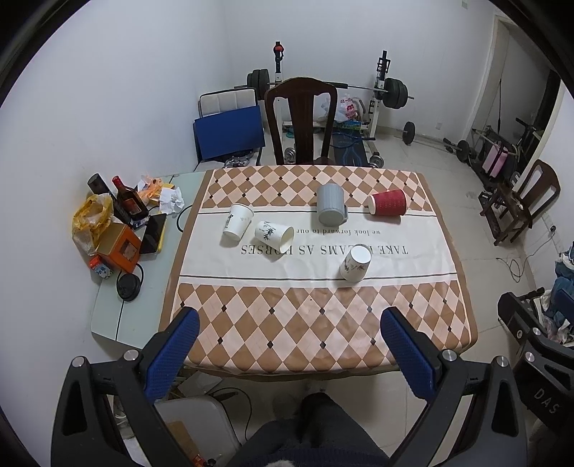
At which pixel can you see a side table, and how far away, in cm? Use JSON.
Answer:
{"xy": [151, 287], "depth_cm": 54.7}

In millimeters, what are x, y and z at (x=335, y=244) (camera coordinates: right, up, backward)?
(130, -3, -614)

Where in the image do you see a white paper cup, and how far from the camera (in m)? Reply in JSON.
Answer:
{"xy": [355, 264], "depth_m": 0.494}

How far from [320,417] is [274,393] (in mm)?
513

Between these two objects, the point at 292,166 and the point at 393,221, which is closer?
the point at 393,221

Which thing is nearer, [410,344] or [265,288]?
[410,344]

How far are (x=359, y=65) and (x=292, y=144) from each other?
1187 mm

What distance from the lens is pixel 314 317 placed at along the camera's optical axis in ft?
1.648

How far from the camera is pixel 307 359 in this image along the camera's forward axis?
446mm

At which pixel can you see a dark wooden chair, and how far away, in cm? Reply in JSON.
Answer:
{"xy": [301, 119], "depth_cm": 113.3}

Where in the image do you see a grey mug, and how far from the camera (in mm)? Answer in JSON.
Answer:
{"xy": [331, 204], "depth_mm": 599}

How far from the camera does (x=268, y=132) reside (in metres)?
2.292

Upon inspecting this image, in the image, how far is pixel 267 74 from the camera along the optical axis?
1.627m

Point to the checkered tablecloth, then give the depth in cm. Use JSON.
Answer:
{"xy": [287, 323], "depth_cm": 49.4}

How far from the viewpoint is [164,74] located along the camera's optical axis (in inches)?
28.48

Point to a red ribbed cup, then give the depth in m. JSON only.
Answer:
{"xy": [388, 203], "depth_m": 0.618}

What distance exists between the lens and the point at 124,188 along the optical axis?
22.64 inches

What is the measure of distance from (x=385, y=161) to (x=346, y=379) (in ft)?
6.669

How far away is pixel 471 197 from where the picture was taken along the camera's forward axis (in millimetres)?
1805

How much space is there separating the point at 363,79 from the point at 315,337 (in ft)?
8.222

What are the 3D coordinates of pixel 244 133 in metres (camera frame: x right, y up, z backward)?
(-0.297, 0.722, -1.303)

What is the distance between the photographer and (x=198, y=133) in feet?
4.062

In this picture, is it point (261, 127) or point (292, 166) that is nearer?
point (292, 166)
